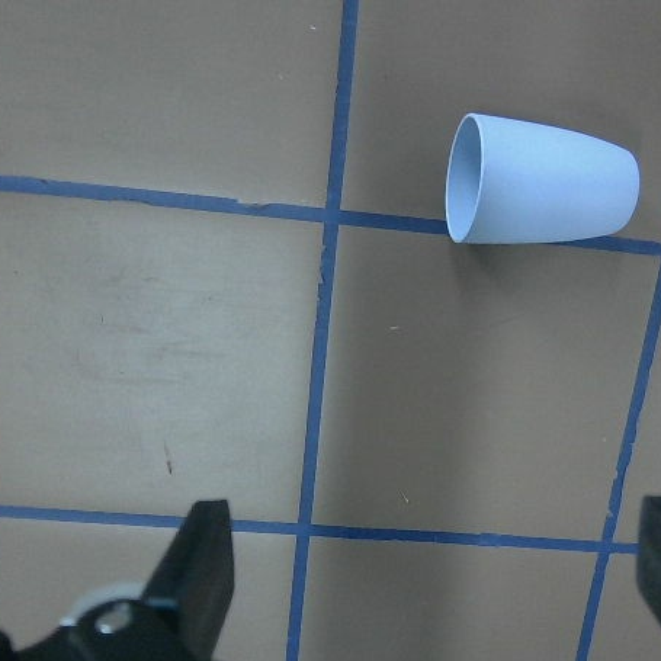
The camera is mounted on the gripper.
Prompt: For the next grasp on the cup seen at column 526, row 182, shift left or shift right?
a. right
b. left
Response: a.

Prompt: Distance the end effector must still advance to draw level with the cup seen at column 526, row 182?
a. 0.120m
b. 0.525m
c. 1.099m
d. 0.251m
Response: d.

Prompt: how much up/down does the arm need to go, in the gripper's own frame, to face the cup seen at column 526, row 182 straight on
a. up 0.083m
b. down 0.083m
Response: a.

